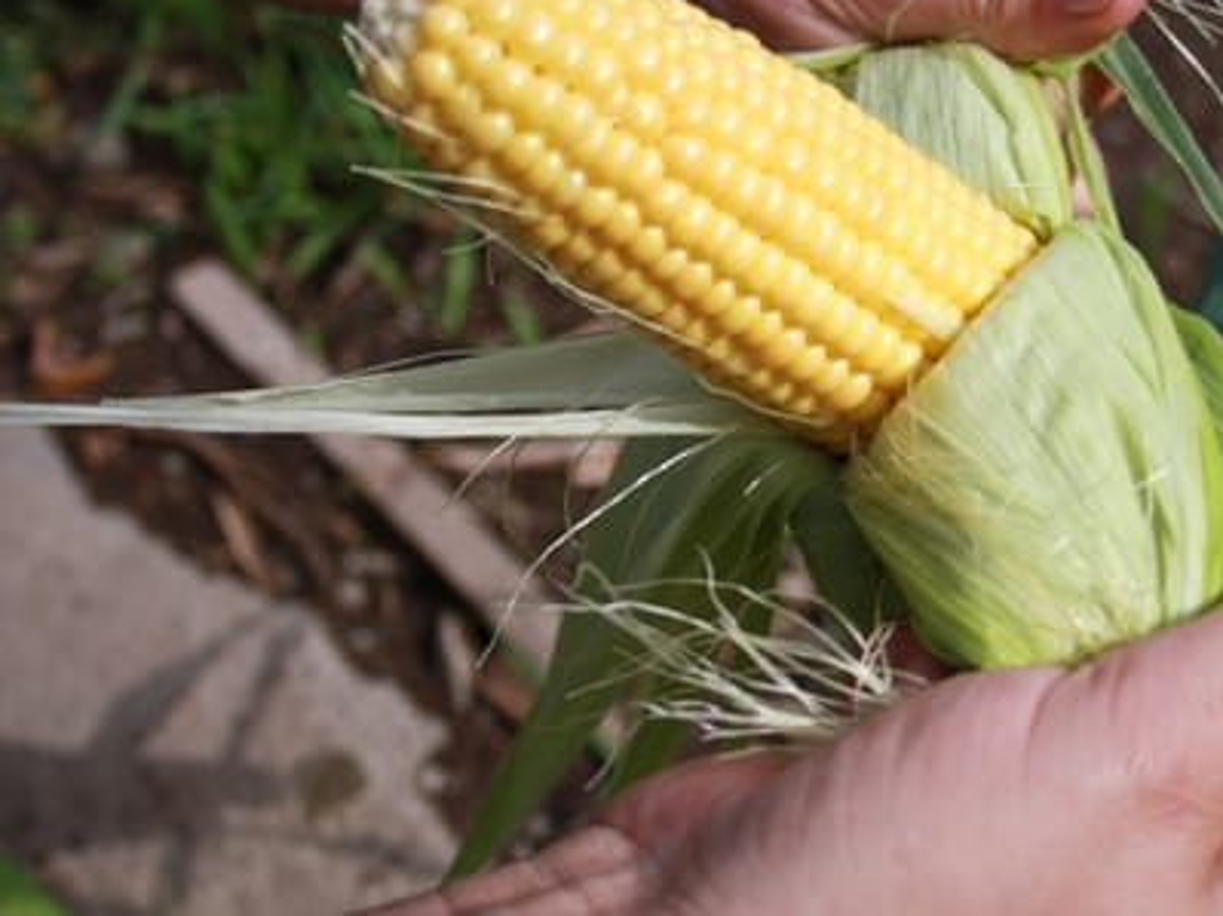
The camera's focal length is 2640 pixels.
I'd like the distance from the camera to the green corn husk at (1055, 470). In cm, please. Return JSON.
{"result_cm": 40.3}
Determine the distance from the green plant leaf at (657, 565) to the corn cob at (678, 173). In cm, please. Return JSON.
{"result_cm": 9.1}
